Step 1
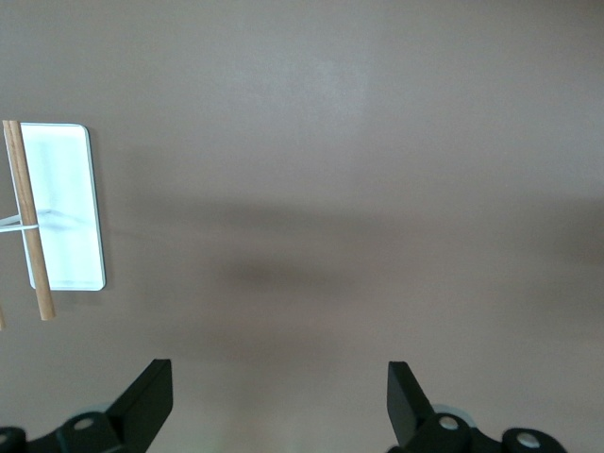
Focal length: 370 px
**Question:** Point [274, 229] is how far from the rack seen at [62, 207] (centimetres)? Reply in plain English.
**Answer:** The Euclidean distance from the rack seen at [62, 207] to point [274, 229] measures 30.5 cm.

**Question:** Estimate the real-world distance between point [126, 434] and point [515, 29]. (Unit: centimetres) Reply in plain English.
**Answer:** Measured point to point, point [126, 434] and point [515, 29] are 59.7 cm apart.

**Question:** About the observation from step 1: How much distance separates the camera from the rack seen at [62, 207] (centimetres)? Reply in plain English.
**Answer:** The camera's distance to the rack seen at [62, 207] comes out to 52.1 cm.

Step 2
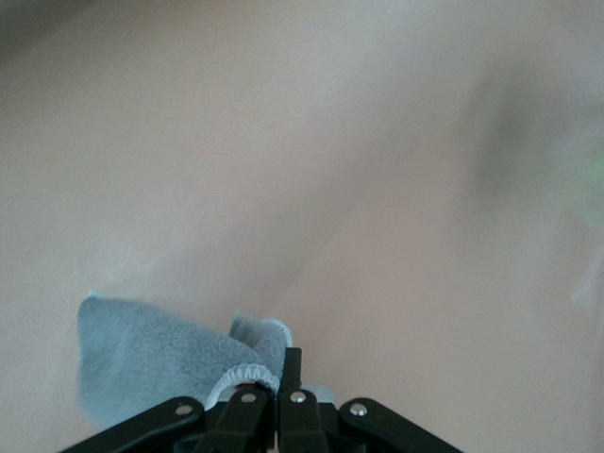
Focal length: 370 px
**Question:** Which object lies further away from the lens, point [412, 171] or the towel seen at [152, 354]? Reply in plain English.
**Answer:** Measured from the camera, the farther of point [412, 171] and the towel seen at [152, 354] is point [412, 171].

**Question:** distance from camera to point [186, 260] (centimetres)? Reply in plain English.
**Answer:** Point [186, 260] appears at a camera distance of 35.0 cm.

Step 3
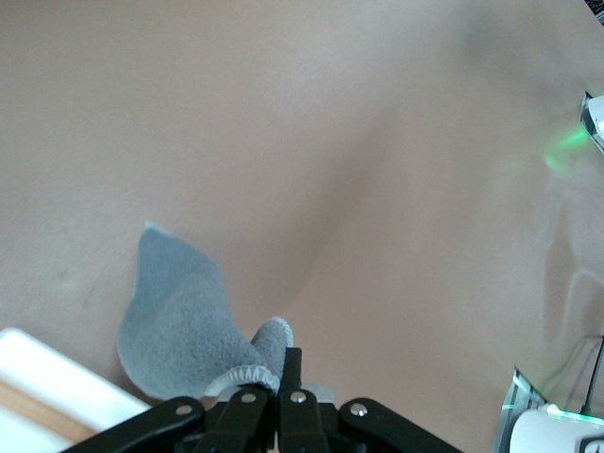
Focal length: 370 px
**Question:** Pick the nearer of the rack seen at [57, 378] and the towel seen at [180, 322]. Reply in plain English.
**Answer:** Between the towel seen at [180, 322] and the rack seen at [57, 378], the nearer to the camera turns out to be the towel.

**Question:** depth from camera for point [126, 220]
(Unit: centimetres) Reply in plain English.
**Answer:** Measured from the camera, point [126, 220] is 37.2 cm away.

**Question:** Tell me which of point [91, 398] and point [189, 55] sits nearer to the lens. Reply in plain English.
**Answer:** For point [91, 398] versus point [189, 55], closer to the camera is point [91, 398].

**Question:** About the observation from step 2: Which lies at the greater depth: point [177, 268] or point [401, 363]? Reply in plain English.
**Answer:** Of point [177, 268] and point [401, 363], the camera is farther from point [401, 363].

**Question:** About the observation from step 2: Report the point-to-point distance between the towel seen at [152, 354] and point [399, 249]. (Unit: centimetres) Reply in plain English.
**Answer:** The towel seen at [152, 354] and point [399, 249] are 29.3 cm apart.

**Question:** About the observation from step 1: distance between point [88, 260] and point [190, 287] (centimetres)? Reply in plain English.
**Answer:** Straight-line distance, point [88, 260] to point [190, 287]: 15.4 cm.

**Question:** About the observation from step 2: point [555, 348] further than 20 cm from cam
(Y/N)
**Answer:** Y

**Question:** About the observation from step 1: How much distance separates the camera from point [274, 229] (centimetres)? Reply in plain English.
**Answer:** The estimated depth of point [274, 229] from the camera is 54.5 cm.

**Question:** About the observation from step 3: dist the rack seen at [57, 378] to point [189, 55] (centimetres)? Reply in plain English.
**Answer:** The estimated distance from point [189, 55] to the rack seen at [57, 378] is 38.9 cm.

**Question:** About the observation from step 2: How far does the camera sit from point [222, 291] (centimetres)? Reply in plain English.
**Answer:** In camera coordinates, point [222, 291] has a depth of 35.4 cm.

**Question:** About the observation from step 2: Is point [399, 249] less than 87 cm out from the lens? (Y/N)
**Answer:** Y

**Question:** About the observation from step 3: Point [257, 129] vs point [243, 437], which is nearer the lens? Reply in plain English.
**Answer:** Point [257, 129] and point [243, 437] differ in depth, and the closer of them is point [243, 437].

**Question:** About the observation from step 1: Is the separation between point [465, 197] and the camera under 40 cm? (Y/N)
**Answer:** N

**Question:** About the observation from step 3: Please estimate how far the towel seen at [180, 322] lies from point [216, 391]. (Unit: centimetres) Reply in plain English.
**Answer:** A string stretched from the towel seen at [180, 322] to point [216, 391] would measure 13.3 cm.

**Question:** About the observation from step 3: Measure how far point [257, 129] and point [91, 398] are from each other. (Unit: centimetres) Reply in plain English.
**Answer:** The actual distance between point [257, 129] and point [91, 398] is close to 34.8 cm.

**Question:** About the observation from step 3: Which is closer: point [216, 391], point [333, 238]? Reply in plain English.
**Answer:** Between point [216, 391] and point [333, 238], the one closer to the camera is point [216, 391].

